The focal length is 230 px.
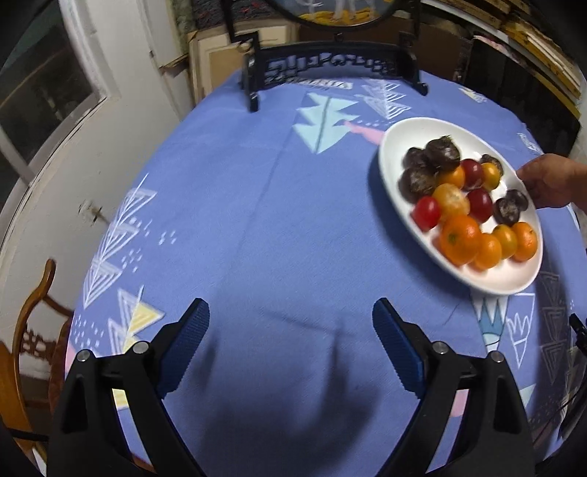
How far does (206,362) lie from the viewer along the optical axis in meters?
0.157

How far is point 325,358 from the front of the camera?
15.7cm

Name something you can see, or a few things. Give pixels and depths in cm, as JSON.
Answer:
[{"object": "blue tablecloth", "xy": [257, 205], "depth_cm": 23.0}, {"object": "white oval plate", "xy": [404, 146], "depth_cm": 24.3}, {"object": "black carved wooden stand", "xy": [335, 49], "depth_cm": 31.9}]

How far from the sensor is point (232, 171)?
0.256 metres

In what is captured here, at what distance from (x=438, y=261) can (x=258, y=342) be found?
0.523 ft

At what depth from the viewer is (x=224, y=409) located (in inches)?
5.38

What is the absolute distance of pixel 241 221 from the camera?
220 millimetres

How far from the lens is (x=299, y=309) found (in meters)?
0.177

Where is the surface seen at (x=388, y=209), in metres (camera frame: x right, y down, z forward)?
(0.099, -0.031, 0.220)

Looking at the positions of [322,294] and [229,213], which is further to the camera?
[229,213]

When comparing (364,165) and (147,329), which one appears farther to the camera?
(364,165)

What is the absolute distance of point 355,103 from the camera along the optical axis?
326mm

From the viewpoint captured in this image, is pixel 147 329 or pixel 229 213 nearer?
pixel 147 329

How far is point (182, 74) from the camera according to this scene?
100.3 cm

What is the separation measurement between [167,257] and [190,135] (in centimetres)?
21.0

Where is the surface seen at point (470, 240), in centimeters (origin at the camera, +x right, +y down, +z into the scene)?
(14.9, 0.1, 14.7)

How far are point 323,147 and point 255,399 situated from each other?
28.2 centimetres
